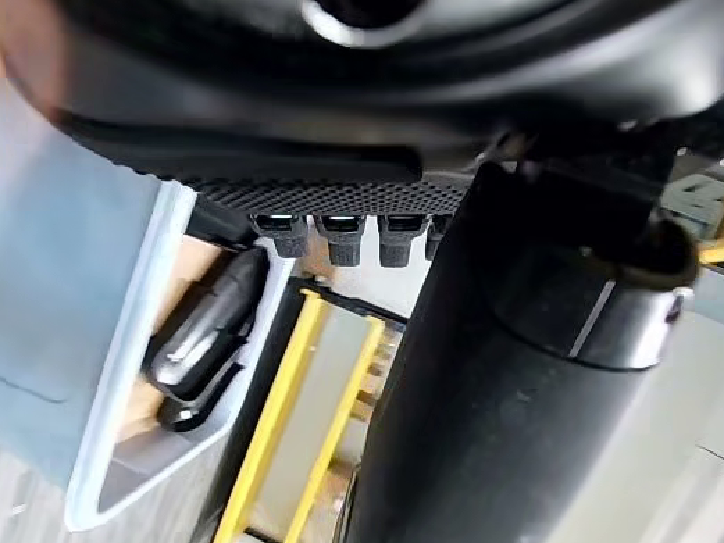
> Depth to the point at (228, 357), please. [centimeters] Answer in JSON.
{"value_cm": 74}
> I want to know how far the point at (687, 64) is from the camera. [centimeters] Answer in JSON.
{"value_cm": 4}
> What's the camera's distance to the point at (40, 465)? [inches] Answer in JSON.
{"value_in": 20}
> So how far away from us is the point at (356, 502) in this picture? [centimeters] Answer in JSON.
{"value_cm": 8}
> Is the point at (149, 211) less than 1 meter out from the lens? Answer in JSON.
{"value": true}
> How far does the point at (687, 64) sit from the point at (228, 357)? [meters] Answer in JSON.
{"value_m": 0.76}
